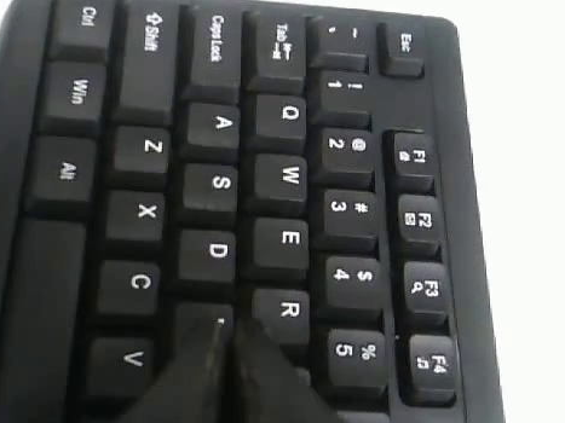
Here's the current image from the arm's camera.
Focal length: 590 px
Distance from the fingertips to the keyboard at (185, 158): 68 mm.
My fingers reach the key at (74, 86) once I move 41 mm to the left, 52 mm up and 67 mm forward.
